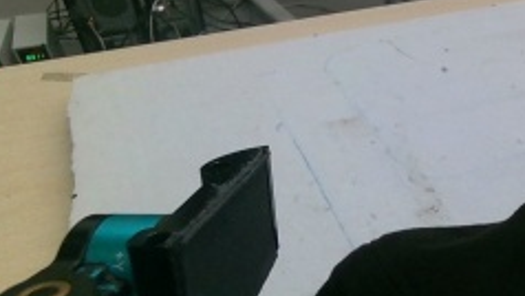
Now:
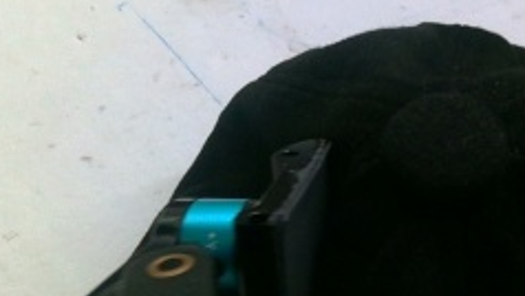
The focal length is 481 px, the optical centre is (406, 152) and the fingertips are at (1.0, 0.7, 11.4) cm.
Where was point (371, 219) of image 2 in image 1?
out of view
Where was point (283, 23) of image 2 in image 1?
[407, 151]
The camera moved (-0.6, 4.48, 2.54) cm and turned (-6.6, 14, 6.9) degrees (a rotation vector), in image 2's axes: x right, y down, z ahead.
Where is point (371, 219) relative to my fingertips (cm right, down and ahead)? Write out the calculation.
Same point in image 1: out of view, so can't triangulate
Estimated depth: about 9.7 cm
Right of the camera = (x - centre x) * depth / focal length = (371 - 406) * 9.7 / 481 = -0.7 cm
Down from the camera = (y - centre y) * depth / focal length = (219 - 152) * 9.7 / 481 = 1.4 cm
From the fingertips = (right, down, depth) - fingertips = (-0.7, 1.4, 9.7) - (1.0, 0.7, 11.4) = (-1.7, 0.7, -1.7) cm
Between the fingers? yes
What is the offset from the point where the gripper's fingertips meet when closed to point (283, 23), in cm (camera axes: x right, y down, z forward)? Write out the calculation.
Same point in image 1: (407, 151)
Lens distortion: small
Corrected for the turn = (407, 151) rotated by (6.6, -14, -6.9) degrees = (283, 101)
Disparity in y = 101 - 23 = 78 px
Pixels from centre = 101 - 152 = -51 px
Depth = (focal length * move down - pixels from centre * move ahead) / disparity = (481 * 4.48 - (-51) * 2.54) / 78 = (2154.88 - (-129.54)) / 78 = 2284.42 / 78 = 29.3 cm
Right of the camera = (x - centre x) * depth / focal length = (283 - 406) * 29.3 / 481 = -7.5 cm
Down from the camera = (y - centre y) * depth / focal length = (23 - 152) * 29.3 / 481 = -7.9 cm
From the fingertips = (right, down, depth) - fingertips = (-7.5, -7.9, 29.3) - (1.0, 0.7, 11.4) = (-8.5, -8.6, 17.9) cm
Between the fingers? no
